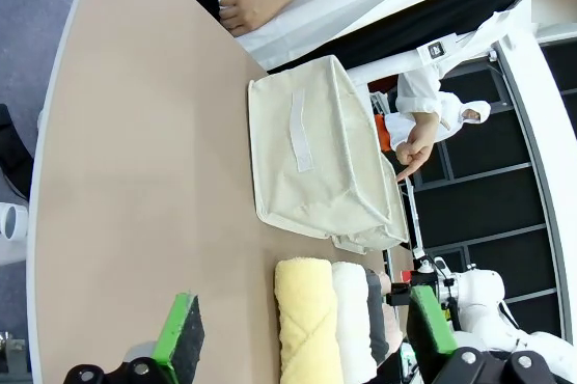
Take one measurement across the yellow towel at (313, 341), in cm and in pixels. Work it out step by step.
True size ≈ 7.3 cm
Edges: (280, 343), (337, 340)
Size in pixels = √((337 − 280)² + (343 − 340)²) = 57 px
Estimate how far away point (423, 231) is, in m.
4.121
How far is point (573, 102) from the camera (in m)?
3.421
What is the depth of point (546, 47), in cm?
364.4
